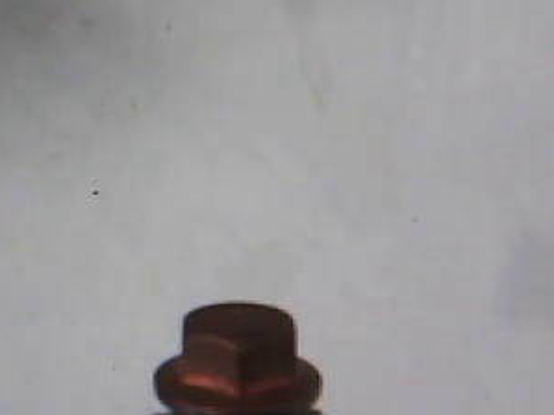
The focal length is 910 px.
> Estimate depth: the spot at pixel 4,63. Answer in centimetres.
Roughly 29.6 cm
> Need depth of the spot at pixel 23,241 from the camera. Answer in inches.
Roughly 11.4 in
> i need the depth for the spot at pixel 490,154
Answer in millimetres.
Roughly 262 mm
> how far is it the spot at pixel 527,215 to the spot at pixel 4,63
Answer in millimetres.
Roughly 171 mm
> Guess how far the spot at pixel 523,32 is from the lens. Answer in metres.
Roughly 0.263 m
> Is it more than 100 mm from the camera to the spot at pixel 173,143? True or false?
True
